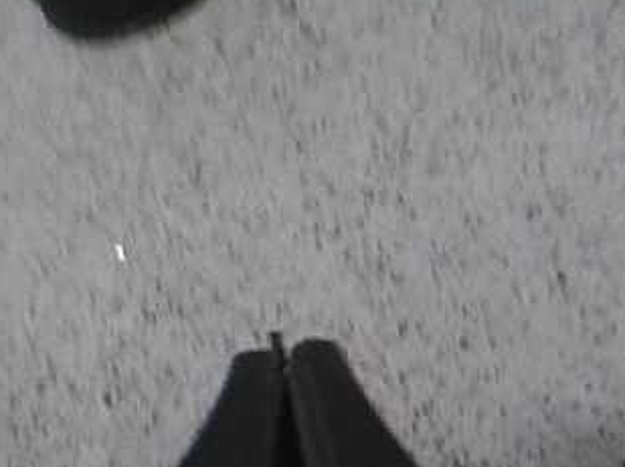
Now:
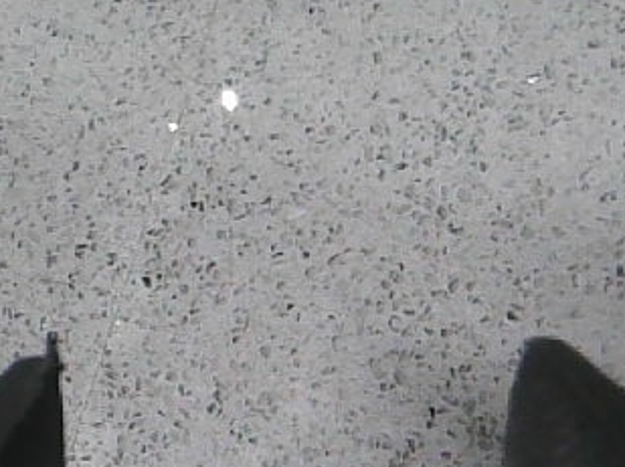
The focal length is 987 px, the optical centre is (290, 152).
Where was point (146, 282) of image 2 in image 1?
[107, 401]
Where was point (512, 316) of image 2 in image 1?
[465, 344]
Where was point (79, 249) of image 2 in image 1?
[41, 387]
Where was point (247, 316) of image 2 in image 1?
hidden
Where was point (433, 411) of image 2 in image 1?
hidden
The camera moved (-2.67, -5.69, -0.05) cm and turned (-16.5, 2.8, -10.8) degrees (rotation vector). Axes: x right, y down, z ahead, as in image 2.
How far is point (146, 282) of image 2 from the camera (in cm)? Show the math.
Match in image 1: (107, 401)
Lens distortion: small
Corrected for the turn = (107, 401) rotated by (16.5, -2.8, 10.8) degrees = (45, 72)
Disparity in y = 72 - 282 = -210 px
Pixels from centre = 72 - 152 = -80 px
Depth = (focal length × move down - pixels from centre × move ahead) / disparity = (987 × (-5.69) - (-80) × (-0.05)) / (-210) = (-5616.03 - 4) / (-210) = -5620.03 / (-210) = 26.8 cm
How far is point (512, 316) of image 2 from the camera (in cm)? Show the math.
Match in image 1: (465, 344)
Lens distortion: small
Corrected for the turn = (465, 344) rotated by (16.5, -2.8, 10.8) degrees = (401, 83)
Disparity in y = 83 - 316 = -233 px
Pixels from centre = 83 - 152 = -69 px
Depth = (focal length × move down - pixels from centre × move ahead) / disparity = (987 × (-5.69) - (-69) × (-0.05)) / (-233) = (-5616.03 - 3.45) / (-233) = -5619.48 / (-233) = 24.1 cm
